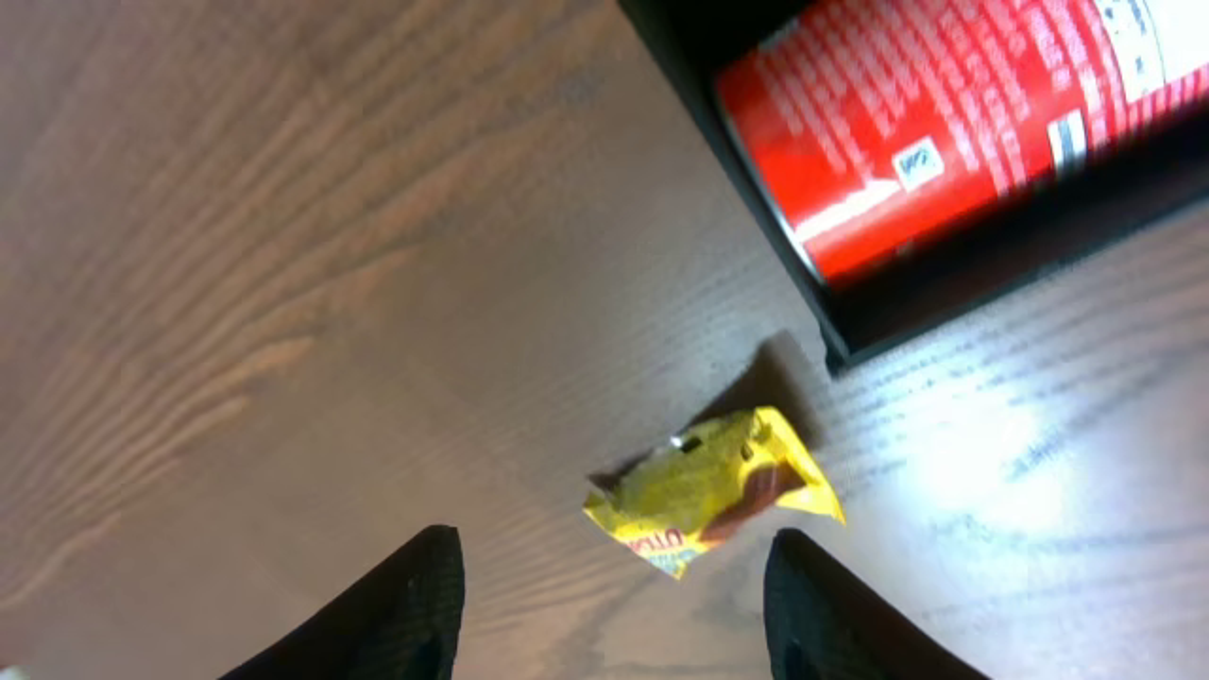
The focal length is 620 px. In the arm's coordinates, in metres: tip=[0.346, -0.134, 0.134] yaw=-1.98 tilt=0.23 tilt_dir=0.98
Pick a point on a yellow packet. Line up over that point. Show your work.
Yellow packet: pixel (669, 503)
Spot straight below the gripper: (697, 280)
Error right in the image ≈ -0.002 m
Error up in the image ≈ -0.085 m
Image right, in the arm's axes = (cos(yaw), sin(yaw)) = (cos(-1.98), sin(-1.98)) = (-0.398, -0.917)
Image up, in the arm's axes = (-sin(yaw), cos(yaw)) = (0.917, -0.398)
Move = error right × image right + error up × image up = -0.002 × (-0.398, -0.917) + (-0.085) × (0.917, -0.398) = (-0.077, 0.036) m
Goal = tip + move = (0.346, -0.134) + (-0.077, 0.036) = (0.269, -0.098) m
Length of the move = √((-0.077)² + 0.036²) = 0.085 m
Lined up to begin with (within 0.02 m)? 0.085 ≥ 0.02, so no
